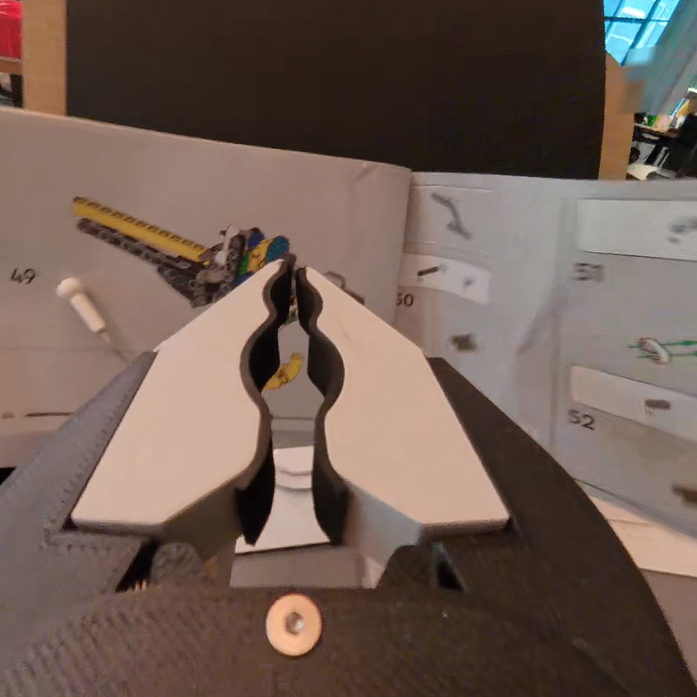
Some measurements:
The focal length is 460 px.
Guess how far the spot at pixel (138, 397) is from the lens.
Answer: 0.082 m.
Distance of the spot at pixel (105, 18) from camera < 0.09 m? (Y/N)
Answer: N.
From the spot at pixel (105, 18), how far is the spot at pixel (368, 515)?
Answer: 0.210 m.
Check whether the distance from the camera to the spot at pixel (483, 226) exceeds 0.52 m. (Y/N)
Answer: N.
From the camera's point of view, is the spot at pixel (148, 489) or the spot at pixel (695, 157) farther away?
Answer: The spot at pixel (695, 157).
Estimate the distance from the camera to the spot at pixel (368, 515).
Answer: 0.072 m.
